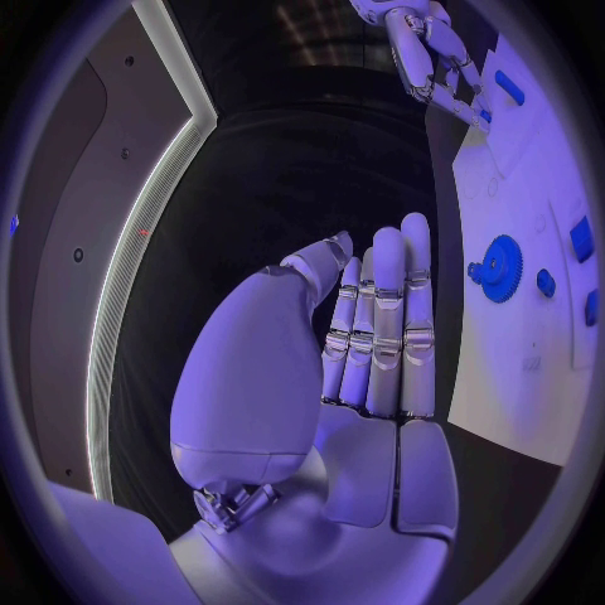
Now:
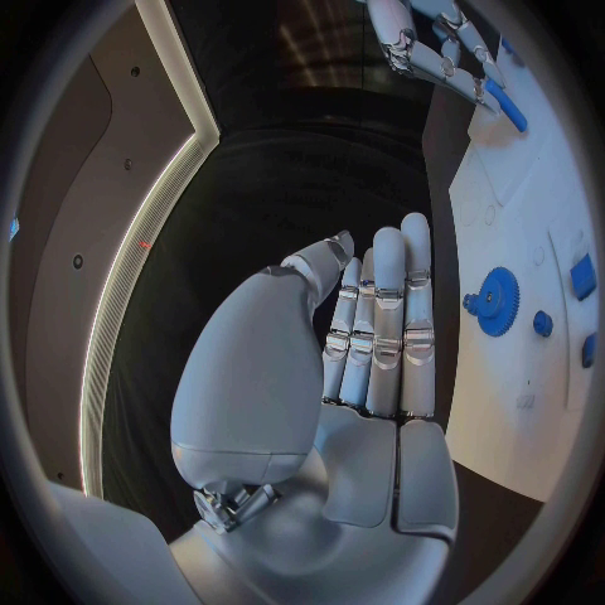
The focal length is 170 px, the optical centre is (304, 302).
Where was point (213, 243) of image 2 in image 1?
[214, 226]
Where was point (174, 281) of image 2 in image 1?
[175, 266]
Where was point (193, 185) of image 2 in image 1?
[192, 170]
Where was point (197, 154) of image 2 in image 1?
[194, 138]
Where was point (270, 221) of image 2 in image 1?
[271, 200]
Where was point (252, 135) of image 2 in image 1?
[251, 116]
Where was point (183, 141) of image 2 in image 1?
[180, 126]
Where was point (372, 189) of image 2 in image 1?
[374, 168]
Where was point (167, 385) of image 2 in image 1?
[170, 369]
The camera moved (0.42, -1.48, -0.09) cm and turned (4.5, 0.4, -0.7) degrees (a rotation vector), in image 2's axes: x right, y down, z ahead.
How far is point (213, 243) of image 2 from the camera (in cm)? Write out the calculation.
Match in image 1: (214, 226)
Lens distortion: too large to triangulate
Depth by eye ≈ 77.4 cm
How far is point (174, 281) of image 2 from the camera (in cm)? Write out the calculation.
Match in image 1: (175, 266)
Lens distortion: too large to triangulate
Depth by eye ≈ 76.5 cm
